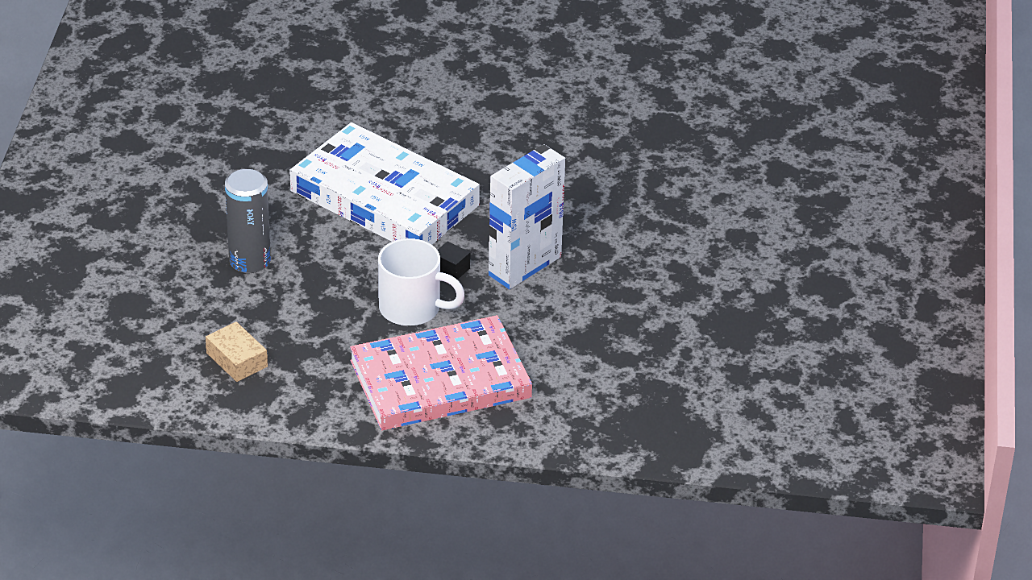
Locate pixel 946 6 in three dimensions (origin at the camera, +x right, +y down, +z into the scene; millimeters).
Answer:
(618, -408, 4193)

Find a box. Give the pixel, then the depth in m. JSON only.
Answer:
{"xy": [384, 186], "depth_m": 3.797}

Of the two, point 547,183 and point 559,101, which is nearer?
point 547,183

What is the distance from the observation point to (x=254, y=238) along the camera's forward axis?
367.6 cm

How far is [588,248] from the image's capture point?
3.770 meters

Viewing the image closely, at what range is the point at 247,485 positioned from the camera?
4485mm

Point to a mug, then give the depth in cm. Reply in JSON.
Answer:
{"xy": [413, 283], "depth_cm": 360.4}

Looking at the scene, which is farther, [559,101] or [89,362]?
[559,101]

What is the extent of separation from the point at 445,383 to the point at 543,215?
277mm

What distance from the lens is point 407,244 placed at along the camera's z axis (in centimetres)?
365.9

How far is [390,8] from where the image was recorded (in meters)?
4.159

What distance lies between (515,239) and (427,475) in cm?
93.1

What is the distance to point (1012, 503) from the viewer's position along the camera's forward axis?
14.732 ft

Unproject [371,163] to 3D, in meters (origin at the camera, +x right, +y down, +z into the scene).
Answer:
(-0.190, -0.165, 3.832)

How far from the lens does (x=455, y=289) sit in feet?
11.882

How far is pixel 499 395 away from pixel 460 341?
9.9 centimetres

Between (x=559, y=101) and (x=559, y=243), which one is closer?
(x=559, y=243)

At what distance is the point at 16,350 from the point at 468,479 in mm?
1077

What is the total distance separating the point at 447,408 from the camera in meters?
3.519
